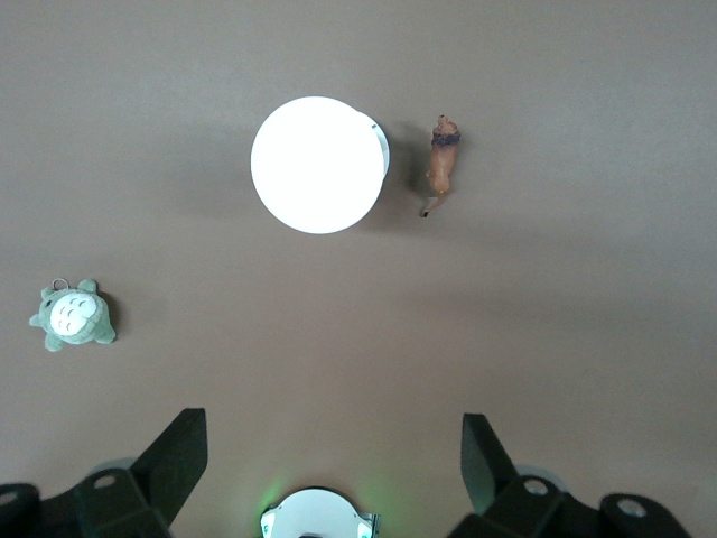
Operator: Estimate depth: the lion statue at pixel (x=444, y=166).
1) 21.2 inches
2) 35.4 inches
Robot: 1) 21.2 inches
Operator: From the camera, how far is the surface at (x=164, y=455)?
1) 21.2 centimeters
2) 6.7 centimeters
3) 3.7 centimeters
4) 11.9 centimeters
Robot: 4) 11.9 centimeters
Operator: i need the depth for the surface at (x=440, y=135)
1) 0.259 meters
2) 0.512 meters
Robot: 2) 0.512 meters
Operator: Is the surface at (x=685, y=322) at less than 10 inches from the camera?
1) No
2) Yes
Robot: 1) No
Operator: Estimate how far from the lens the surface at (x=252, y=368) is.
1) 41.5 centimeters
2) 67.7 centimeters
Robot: 2) 67.7 centimeters
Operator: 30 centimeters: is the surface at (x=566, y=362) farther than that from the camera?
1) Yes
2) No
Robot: 1) Yes
